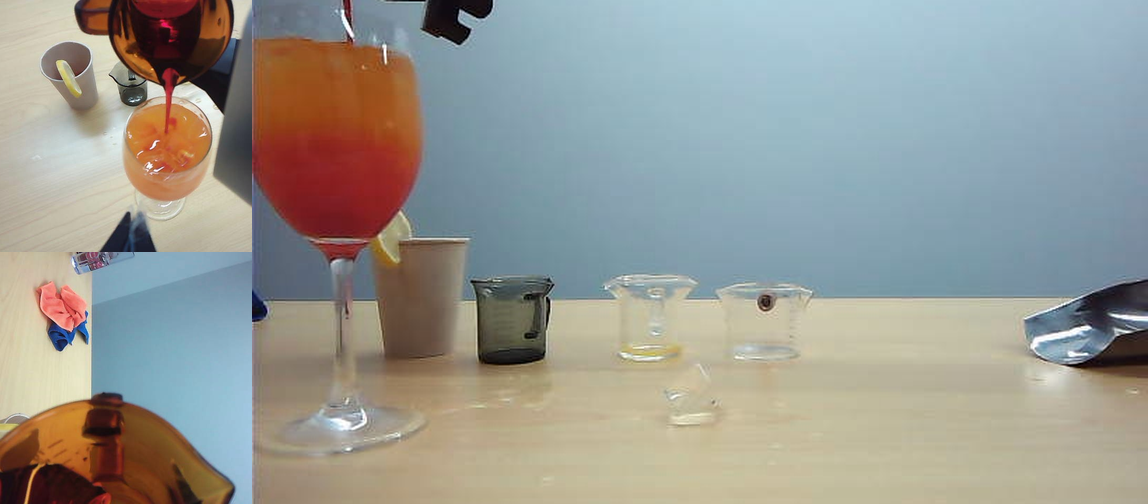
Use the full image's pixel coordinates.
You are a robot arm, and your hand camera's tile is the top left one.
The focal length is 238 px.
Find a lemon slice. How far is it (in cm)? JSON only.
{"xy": [68, 78], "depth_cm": 30.2}
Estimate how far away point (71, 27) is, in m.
0.512
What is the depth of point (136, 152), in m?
0.165
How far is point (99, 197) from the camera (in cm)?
34.6
